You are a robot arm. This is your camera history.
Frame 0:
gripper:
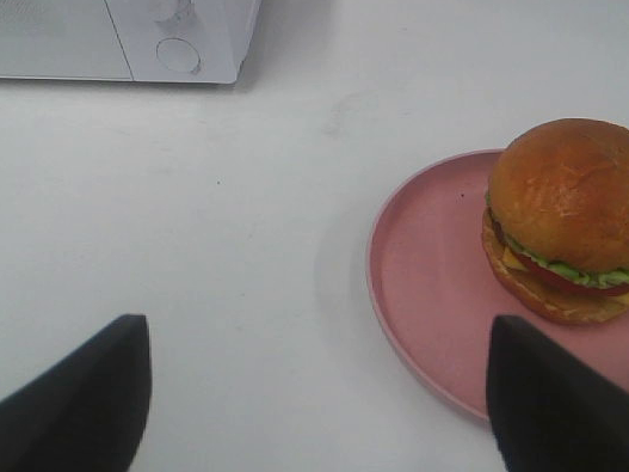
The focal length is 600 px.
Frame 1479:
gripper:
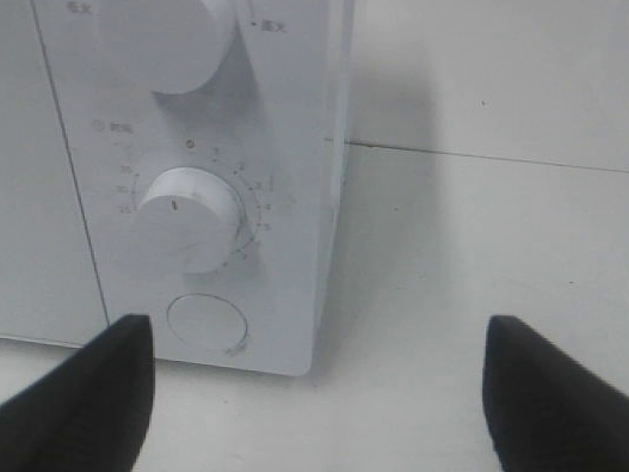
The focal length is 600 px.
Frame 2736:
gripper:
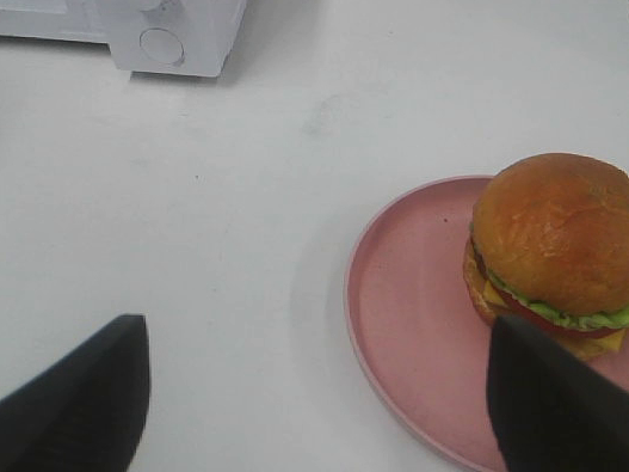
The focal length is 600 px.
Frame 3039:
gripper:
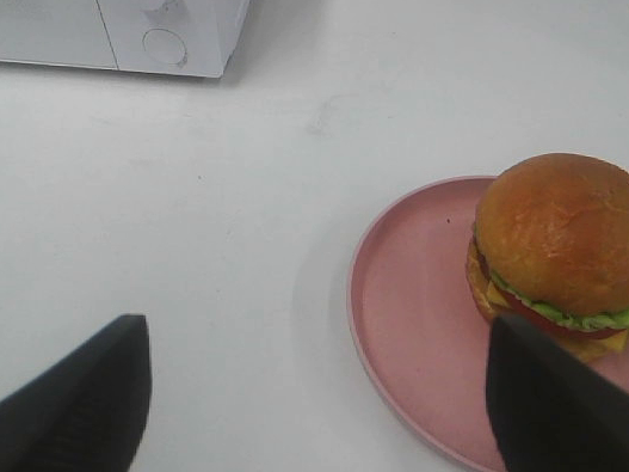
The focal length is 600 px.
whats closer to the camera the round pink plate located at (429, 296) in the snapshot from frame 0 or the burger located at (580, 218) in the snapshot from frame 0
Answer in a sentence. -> The nearer one is the burger.
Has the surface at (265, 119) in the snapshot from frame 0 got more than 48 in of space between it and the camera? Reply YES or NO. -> NO.
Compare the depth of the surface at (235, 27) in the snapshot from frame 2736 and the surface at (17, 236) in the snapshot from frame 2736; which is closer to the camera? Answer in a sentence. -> The closer one is the surface at (17, 236) in the snapshot from frame 2736.
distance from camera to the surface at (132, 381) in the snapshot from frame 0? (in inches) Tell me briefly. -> 4.3 in from the camera.
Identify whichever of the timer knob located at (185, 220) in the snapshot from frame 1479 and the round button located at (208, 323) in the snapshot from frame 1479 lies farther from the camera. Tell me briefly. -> The round button.
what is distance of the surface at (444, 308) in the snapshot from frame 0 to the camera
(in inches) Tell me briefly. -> 15.3 in, roughly.
